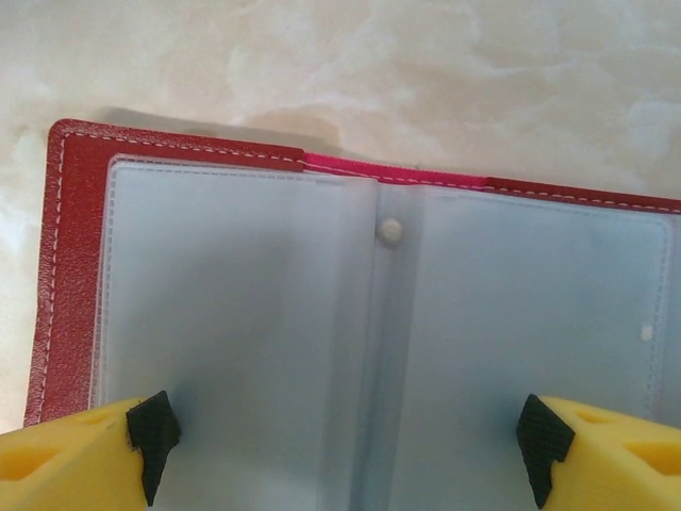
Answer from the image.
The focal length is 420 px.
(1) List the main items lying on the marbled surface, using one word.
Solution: Wallet
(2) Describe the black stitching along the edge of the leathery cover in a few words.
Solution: The stitching is white, not black.
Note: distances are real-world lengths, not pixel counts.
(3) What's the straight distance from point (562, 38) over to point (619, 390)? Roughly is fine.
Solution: about 86 mm
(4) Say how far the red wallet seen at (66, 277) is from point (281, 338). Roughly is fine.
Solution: about 55 mm
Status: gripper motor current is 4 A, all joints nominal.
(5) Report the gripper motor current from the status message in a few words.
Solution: 4 A
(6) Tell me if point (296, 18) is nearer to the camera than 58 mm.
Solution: no
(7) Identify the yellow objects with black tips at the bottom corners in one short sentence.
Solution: They are the gripper's fingers.
